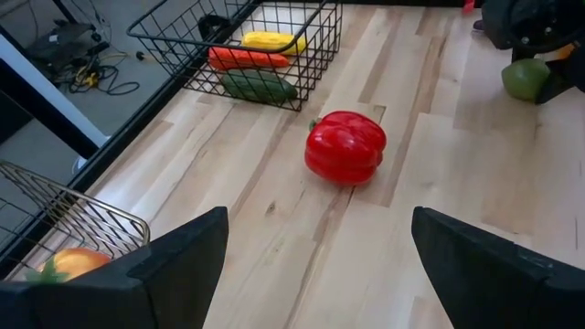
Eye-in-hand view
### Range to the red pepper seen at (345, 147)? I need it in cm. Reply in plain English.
Depth: 31 cm.

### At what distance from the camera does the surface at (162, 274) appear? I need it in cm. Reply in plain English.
Roughly 6 cm.

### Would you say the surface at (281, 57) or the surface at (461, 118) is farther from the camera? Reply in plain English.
I think the surface at (281, 57).

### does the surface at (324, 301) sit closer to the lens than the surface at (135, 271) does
No

